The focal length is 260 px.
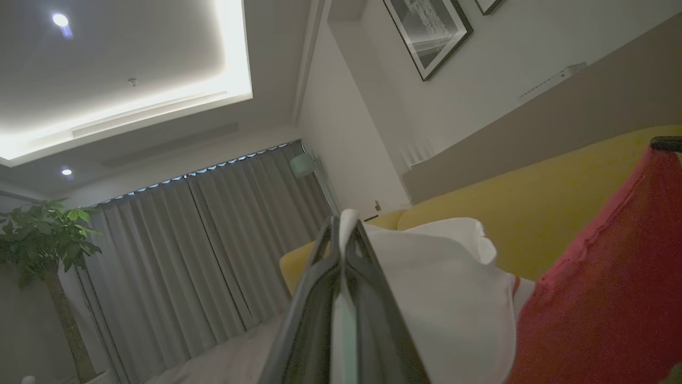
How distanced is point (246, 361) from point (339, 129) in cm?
210.2

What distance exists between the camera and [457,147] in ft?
4.085

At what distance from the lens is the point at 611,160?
1.751 ft

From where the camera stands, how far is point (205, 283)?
2.990 m

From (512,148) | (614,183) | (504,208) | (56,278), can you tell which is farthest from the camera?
(56,278)

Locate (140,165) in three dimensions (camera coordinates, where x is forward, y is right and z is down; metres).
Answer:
(2.986, -2.352, -0.441)

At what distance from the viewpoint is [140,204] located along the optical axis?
297.4cm

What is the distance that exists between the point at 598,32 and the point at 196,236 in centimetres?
355.4

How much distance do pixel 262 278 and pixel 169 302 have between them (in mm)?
1042

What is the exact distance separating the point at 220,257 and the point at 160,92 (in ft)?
6.020

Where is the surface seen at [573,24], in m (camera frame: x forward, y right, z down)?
(0.885, 0.838, -0.645)

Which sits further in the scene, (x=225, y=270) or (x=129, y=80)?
(x=225, y=270)

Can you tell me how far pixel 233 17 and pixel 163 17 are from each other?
46.7 cm

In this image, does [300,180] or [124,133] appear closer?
[124,133]

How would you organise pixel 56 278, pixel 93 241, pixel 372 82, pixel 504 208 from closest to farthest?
pixel 504 208 → pixel 372 82 → pixel 56 278 → pixel 93 241

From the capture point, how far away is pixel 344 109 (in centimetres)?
210.4

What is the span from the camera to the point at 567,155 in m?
0.682

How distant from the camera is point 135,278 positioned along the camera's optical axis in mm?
2822

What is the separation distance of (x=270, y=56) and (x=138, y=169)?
82.51 inches

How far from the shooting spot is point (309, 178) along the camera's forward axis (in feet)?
11.611

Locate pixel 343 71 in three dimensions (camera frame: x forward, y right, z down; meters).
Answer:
(1.900, 0.018, -0.970)

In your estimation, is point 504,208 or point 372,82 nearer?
point 504,208

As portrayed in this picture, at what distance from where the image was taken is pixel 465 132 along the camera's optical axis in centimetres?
147.1
